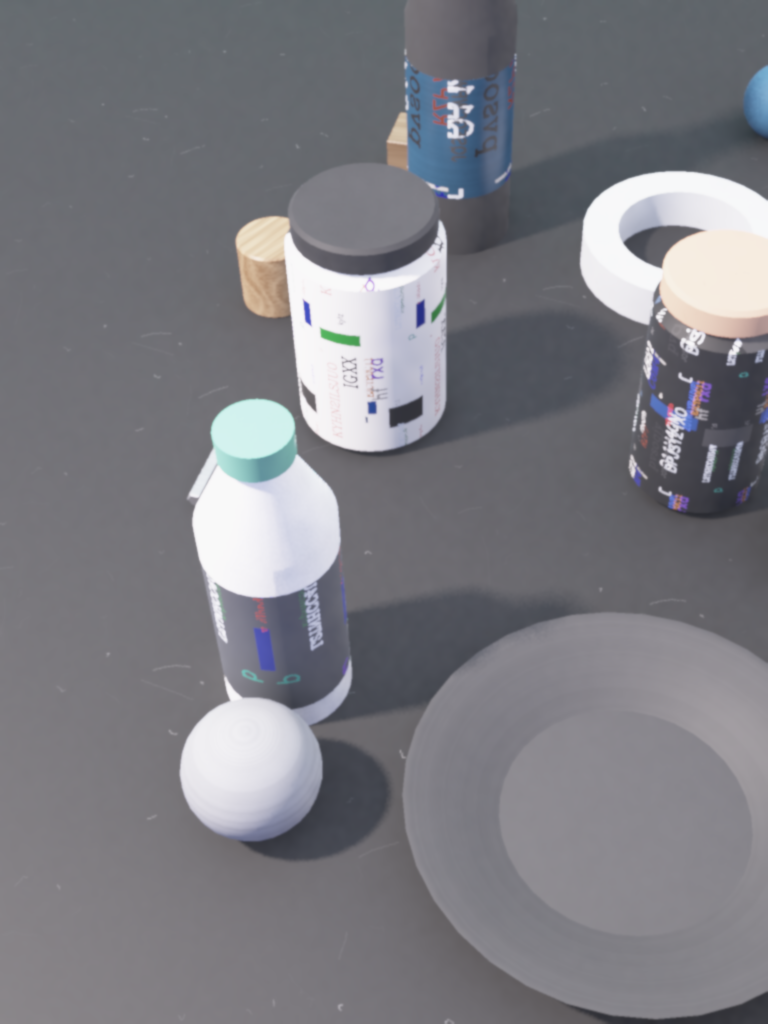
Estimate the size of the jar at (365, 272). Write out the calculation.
Real span ≈ 14.2 cm
Edges: (365, 163), (365, 450)
Apparent span = 450 - 163 = 287 px
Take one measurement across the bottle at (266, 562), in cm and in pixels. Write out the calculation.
Real span ≈ 5.4 cm
Edges: (202, 569), (341, 556)
Apparent span = sqrt((341 - 202)^2 + (569 - 556)^2) = 140 px
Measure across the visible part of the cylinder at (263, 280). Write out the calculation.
Real span ≈ 5.4 cm
Edges: (262, 218), (265, 315)
Apparent span = sqrt((265 - 262)^2 + (315 - 218)^2) = 97 px
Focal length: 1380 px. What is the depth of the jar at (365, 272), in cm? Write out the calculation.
Depth = focal length * real span / apparent span = 1380 * 14.2 / 287 = 68.3 cm
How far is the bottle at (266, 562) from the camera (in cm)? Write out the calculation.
Depth = focal length * real span / apparent span = 1380 * 5.4 / 140 = 53.2 cm
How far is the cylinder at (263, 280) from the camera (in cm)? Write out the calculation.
Depth = focal length * real span / apparent span = 1380 * 5.4 / 97 = 76.8 cm
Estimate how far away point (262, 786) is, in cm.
52.8
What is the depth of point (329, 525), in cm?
52.8
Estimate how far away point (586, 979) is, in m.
0.505
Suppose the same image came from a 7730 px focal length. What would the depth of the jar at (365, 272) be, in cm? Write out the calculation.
Depth = focal length * real span / apparent span = 7730 * 14.2 / 287 = 382.5 cm
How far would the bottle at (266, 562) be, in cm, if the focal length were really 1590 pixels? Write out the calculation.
Depth = focal length * real span / apparent span = 1590 * 5.4 / 140 = 61.3 cm
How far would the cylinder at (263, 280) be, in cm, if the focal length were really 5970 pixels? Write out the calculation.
Depth = focal length * real span / apparent span = 5970 * 5.4 / 97 = 332.4 cm
